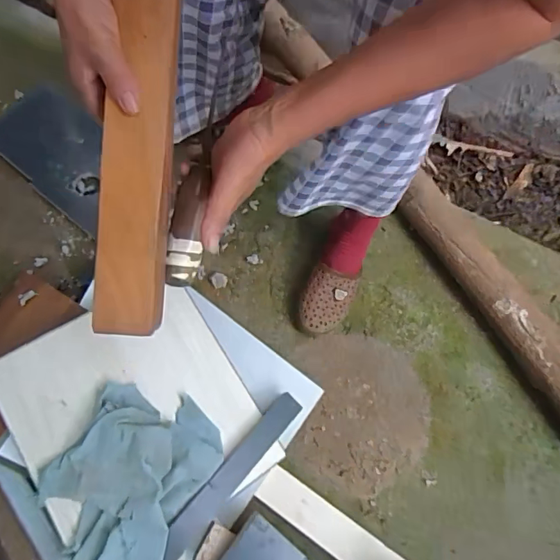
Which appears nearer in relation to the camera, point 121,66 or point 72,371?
point 121,66

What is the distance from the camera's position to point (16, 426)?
0.582 meters

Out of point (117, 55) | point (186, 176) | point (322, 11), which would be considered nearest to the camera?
point (117, 55)

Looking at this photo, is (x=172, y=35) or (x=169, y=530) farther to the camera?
(x=169, y=530)

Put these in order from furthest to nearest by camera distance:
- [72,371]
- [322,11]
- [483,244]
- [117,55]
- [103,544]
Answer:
[322,11], [483,244], [72,371], [103,544], [117,55]

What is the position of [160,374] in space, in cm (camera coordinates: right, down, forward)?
(-16.7, 13.0, 66.3)

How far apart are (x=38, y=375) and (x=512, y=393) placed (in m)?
0.724

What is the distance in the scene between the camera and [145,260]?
389mm

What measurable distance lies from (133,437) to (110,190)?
33.8 cm

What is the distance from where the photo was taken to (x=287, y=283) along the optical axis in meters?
0.835

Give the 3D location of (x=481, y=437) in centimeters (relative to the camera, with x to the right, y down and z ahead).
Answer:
(30.5, 23.8, 79.4)

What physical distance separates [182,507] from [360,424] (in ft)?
0.972

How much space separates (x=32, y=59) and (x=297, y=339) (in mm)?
788

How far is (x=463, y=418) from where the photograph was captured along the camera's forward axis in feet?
2.634

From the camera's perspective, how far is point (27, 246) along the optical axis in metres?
0.796

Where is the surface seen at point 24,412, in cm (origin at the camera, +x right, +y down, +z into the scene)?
(-32.1, 16.6, 58.9)

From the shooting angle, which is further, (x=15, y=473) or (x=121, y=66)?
(x=15, y=473)

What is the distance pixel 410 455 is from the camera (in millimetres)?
763

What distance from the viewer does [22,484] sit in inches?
24.45

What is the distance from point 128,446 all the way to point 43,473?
0.350ft

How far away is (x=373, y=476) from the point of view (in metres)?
0.747

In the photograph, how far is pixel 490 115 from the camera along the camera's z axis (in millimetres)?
1213

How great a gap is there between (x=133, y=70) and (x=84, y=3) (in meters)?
0.057
